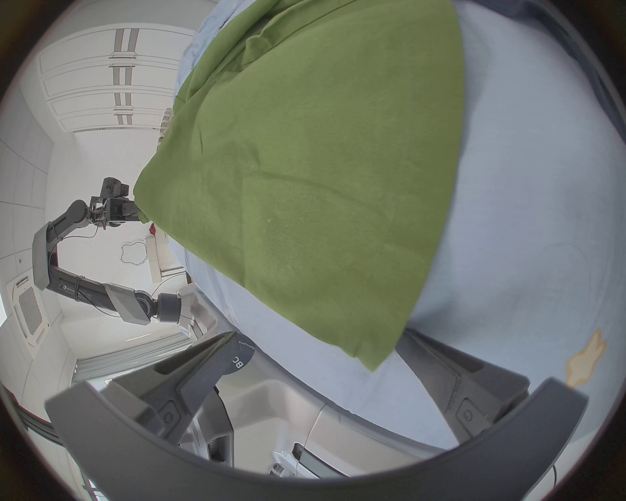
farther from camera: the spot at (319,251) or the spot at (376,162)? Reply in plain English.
Farther: the spot at (319,251)

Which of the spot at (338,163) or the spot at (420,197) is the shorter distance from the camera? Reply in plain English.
The spot at (420,197) is closest.

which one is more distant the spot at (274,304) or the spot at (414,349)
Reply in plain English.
The spot at (274,304) is further away.

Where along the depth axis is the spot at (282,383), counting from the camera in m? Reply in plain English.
0.159 meters, roughly.

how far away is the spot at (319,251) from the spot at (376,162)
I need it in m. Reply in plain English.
Just about 0.057 meters.

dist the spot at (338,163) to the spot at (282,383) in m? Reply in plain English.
I'd say 0.215 meters.

